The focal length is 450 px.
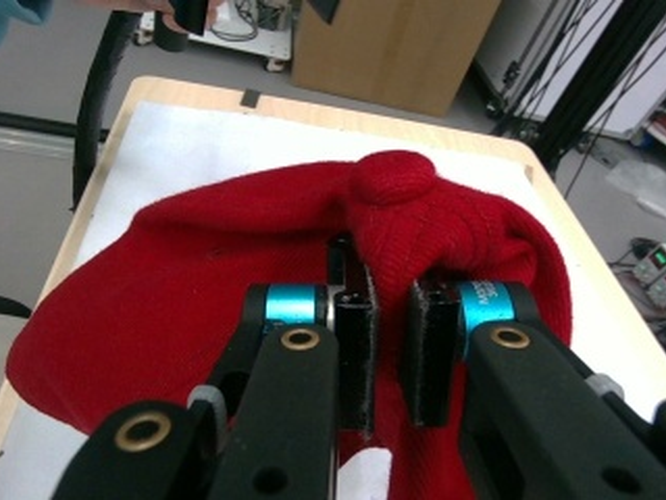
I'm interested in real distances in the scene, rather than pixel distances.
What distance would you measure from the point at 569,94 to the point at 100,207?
142.0 cm

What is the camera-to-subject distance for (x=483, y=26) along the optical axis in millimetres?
1889

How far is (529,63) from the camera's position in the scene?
2.11 meters

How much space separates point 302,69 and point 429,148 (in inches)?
59.72

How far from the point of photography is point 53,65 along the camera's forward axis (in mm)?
1639

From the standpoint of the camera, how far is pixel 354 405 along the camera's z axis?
8.7 cm

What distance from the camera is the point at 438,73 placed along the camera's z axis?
2.03 metres

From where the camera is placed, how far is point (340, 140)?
56.7 cm

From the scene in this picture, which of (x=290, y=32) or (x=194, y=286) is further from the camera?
(x=290, y=32)

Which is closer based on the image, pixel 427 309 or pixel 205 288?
pixel 427 309

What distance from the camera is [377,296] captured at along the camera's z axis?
88 mm

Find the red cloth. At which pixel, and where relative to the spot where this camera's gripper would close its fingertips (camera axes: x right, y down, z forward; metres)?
[200,282], offset (-0.044, 0.002, 0.011)

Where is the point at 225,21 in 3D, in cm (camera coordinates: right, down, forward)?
(-47.4, -100.8, 198.6)

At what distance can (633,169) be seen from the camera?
7.939 feet

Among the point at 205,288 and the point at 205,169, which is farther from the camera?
the point at 205,169

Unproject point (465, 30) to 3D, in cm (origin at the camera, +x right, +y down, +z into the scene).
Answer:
(55.5, -92.3, 189.6)

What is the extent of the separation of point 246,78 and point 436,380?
6.502ft

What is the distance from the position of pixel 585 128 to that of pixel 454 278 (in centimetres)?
153.7
